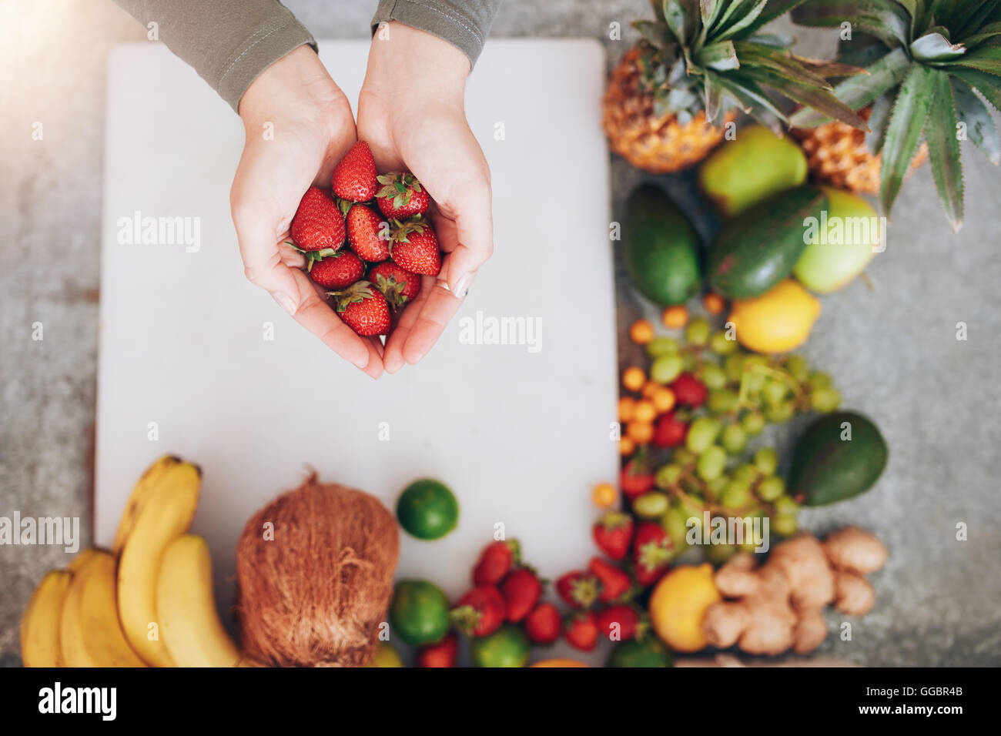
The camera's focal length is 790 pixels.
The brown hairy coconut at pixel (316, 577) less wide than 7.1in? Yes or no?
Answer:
yes
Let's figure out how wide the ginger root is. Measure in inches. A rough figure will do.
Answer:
4
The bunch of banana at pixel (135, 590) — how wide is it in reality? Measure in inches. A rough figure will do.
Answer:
7
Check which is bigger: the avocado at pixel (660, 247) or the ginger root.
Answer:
ginger root
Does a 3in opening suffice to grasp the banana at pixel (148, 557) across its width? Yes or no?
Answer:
yes
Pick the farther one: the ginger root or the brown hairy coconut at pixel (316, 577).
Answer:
ginger root
